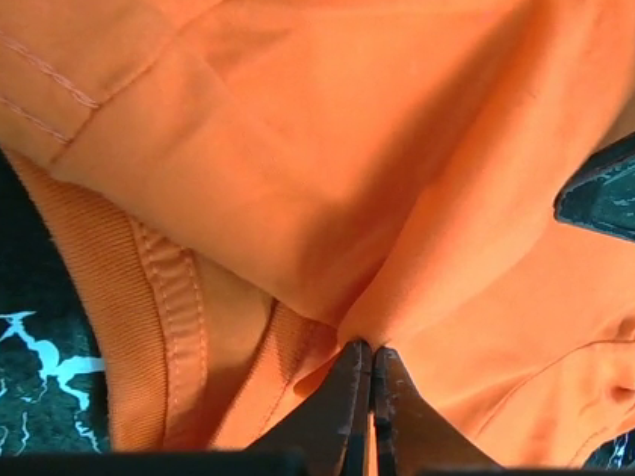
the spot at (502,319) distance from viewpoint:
0.237m
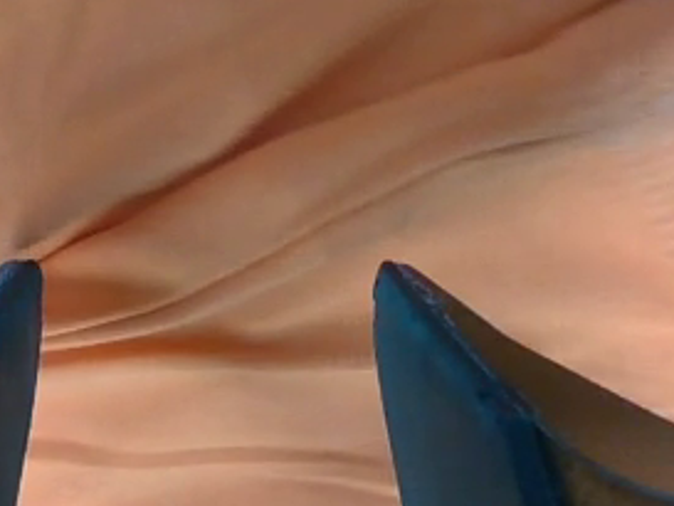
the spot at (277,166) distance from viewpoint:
0.153m
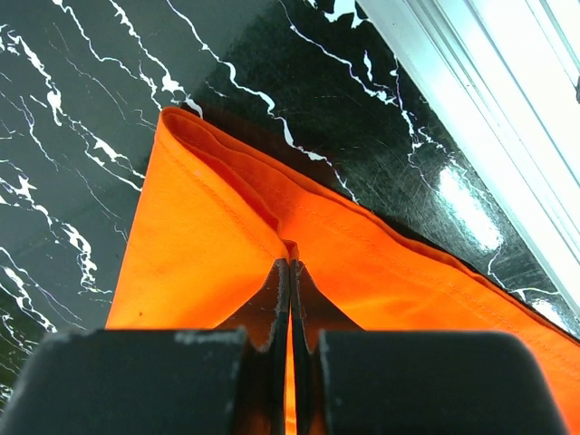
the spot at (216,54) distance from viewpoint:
0.170m
